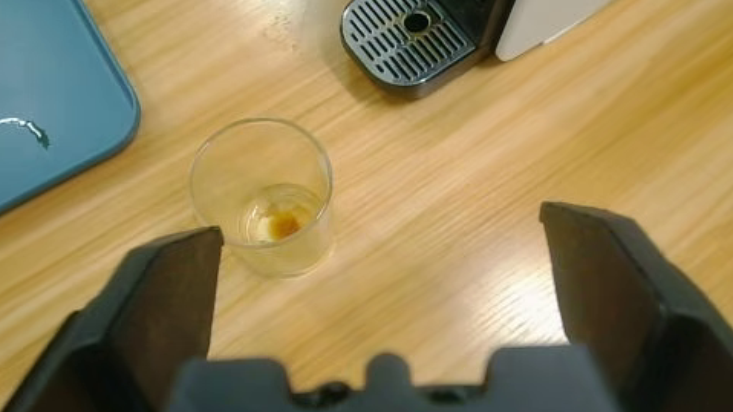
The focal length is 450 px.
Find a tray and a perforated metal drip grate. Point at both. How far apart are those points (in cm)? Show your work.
Tray: pixel (3, 91), depth ≈ 32.1 cm
Perforated metal drip grate: pixel (398, 29), depth ≈ 32.4 cm
Difference in the image plane ≈ 28.6 cm
Depth difference = 32.4 - 32.1 = 0.3 cm
Distance = sqrt(difference in the image plane^2 + depth difference^2) = sqrt(28.6^2 + 0.3^2) = 28.6 cm
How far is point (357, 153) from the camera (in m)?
0.33
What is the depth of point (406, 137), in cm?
33.0
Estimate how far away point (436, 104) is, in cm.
33.8
